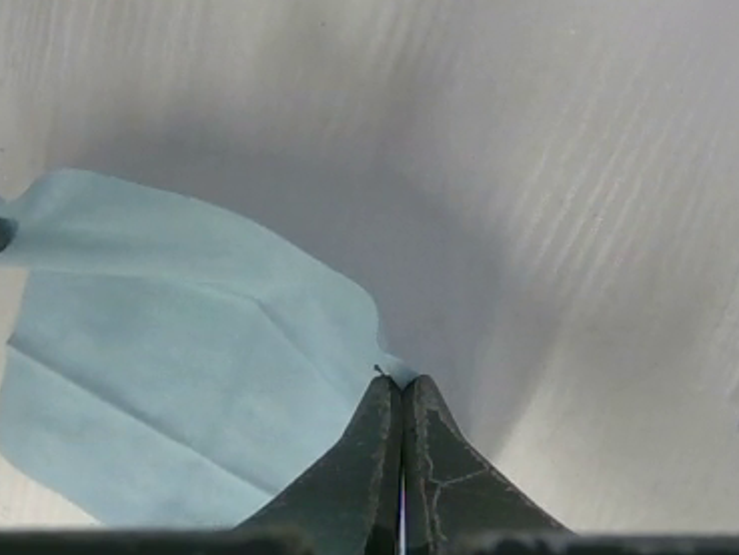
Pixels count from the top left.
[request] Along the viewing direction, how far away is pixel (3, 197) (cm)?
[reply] 21.8
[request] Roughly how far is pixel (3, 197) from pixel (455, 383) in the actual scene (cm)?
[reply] 13.3
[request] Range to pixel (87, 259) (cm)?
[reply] 20.3
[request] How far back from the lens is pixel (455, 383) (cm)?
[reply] 19.1
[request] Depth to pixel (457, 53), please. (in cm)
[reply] 17.4
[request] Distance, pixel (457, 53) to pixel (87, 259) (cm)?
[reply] 10.6
